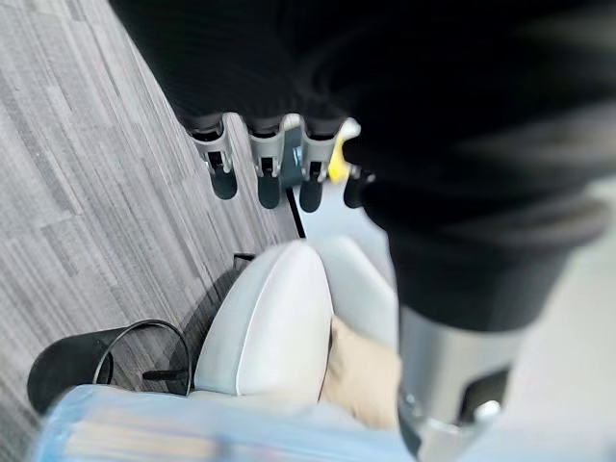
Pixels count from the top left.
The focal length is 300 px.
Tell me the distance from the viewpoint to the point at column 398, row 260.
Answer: I'd estimate 6.8 cm.
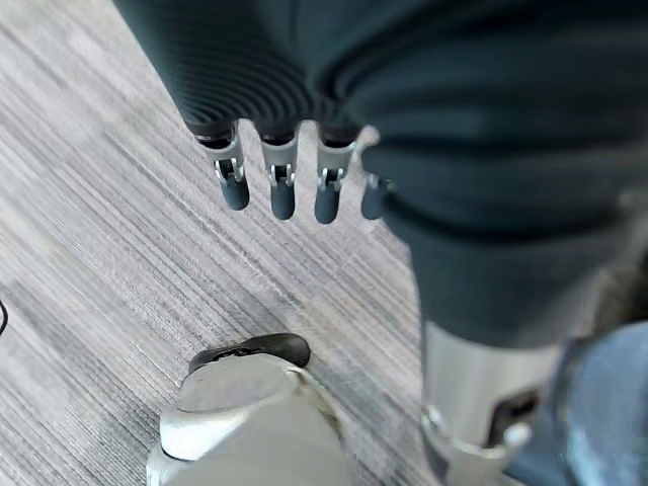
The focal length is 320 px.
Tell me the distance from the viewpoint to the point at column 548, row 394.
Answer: I'd estimate 34.3 cm.
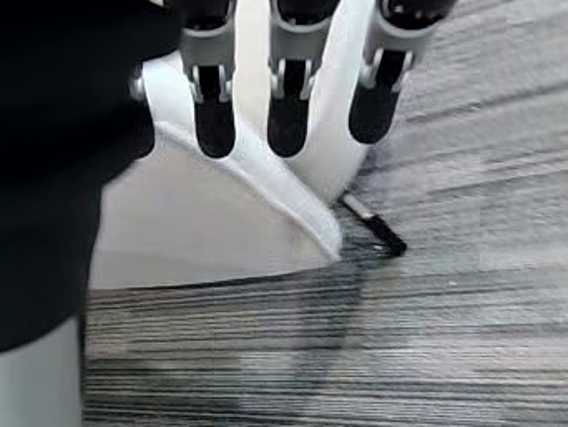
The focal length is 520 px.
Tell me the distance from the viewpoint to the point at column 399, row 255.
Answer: I'd estimate 65.4 cm.
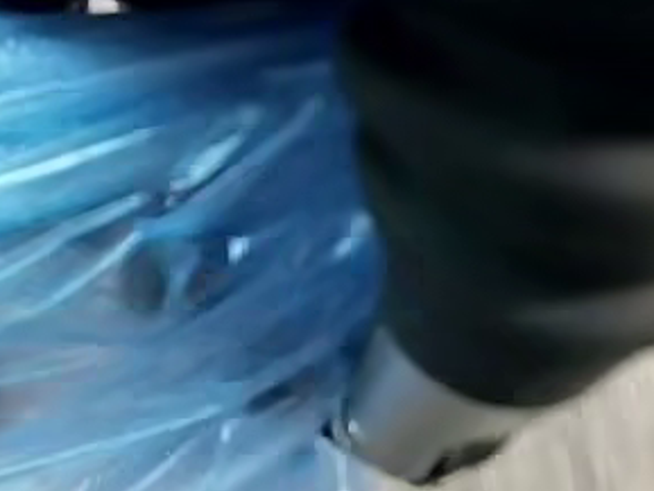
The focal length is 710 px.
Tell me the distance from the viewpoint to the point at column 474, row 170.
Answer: I'd estimate 6.5 cm.
